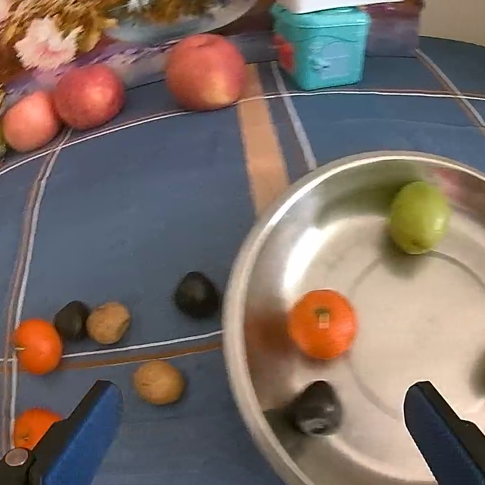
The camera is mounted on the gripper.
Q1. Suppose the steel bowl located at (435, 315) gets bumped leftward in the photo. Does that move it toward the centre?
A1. yes

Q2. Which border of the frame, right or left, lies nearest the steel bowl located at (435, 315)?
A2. right

